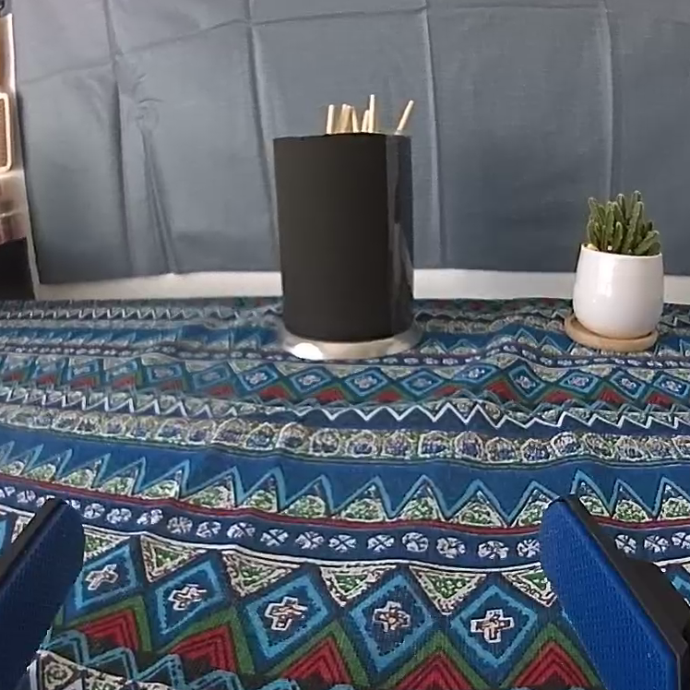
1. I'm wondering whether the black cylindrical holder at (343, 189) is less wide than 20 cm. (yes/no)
yes
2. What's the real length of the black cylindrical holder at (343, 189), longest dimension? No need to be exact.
around 15 cm
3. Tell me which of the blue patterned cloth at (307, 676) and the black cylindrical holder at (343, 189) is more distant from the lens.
the black cylindrical holder
